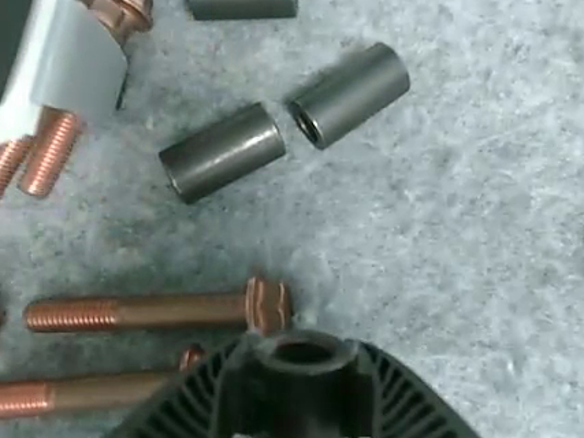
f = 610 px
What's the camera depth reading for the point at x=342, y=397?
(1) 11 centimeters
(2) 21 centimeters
1
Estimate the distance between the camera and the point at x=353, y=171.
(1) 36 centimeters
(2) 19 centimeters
2
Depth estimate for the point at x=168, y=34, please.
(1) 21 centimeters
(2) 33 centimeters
1
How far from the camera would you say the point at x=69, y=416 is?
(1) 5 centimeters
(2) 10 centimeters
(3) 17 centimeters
3
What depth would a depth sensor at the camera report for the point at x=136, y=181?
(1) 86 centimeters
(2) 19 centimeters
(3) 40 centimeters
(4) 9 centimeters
2
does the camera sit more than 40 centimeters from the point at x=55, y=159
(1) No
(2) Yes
1
